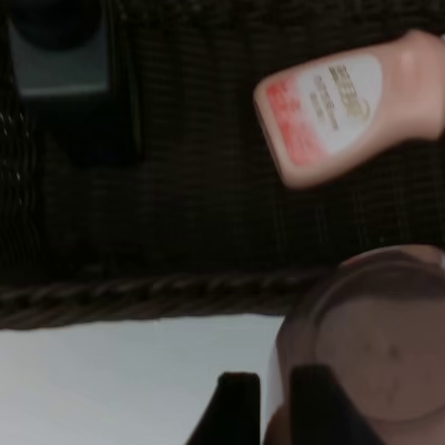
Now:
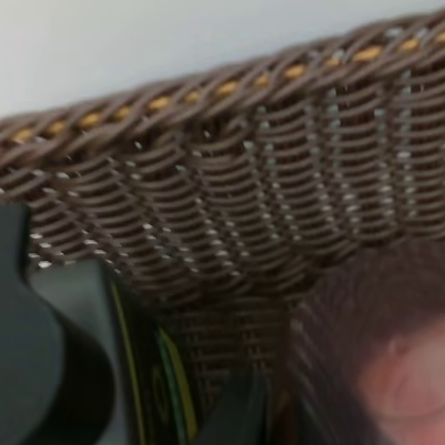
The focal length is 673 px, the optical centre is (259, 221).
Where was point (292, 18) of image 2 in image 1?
out of view
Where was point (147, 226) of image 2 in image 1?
out of view
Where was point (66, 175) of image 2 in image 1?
out of view
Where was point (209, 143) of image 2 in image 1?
out of view
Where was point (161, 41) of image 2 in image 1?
out of view
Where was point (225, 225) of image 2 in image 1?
out of view
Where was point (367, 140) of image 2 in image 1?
out of view
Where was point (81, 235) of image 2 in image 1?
out of view
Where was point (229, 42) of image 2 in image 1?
out of view
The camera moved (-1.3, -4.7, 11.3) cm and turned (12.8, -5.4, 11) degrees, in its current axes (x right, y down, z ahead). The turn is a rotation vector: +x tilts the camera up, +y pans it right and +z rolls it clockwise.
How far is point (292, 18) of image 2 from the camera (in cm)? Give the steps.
In image 1: out of view, so can't triangulate
Depth by eye ≈ 30.3 cm
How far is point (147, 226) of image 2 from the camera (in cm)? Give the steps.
In image 1: out of view, so can't triangulate
Depth by eye ≈ 24.4 cm
